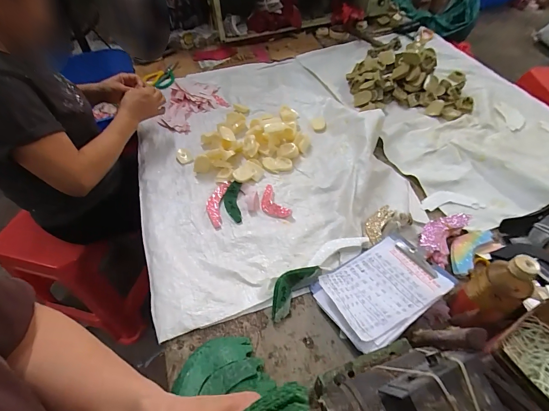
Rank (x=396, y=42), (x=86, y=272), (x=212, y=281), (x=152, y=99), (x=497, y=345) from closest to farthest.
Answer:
(x=497, y=345) < (x=212, y=281) < (x=152, y=99) < (x=86, y=272) < (x=396, y=42)

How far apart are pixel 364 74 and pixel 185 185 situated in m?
0.688

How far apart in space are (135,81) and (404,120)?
76.9 centimetres

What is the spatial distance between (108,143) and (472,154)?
2.967 ft

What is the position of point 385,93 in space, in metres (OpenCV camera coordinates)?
(0.357, -0.361, 1.025)

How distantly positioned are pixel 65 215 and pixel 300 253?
574mm

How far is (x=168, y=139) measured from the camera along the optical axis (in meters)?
0.919

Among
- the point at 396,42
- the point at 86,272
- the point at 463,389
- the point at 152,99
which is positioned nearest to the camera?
the point at 463,389

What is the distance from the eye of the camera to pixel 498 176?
29.89 inches

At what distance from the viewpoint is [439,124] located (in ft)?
3.046

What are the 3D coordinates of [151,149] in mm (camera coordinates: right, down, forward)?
(-341, -155, 885)

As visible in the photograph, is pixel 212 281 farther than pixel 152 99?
No

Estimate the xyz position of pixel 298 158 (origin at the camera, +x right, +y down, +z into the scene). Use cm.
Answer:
(6.3, -12.6, 84.3)

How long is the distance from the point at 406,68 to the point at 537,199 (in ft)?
1.784

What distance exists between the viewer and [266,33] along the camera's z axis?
4.162ft

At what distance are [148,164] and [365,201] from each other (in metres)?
0.565

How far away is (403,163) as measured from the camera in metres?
0.838

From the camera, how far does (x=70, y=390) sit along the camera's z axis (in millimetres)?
251

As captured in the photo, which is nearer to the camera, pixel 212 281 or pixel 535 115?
pixel 212 281

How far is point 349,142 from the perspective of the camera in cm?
83.4

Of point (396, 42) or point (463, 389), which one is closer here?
point (463, 389)

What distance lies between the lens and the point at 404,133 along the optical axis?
92.1 cm

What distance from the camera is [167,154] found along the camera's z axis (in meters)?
0.864
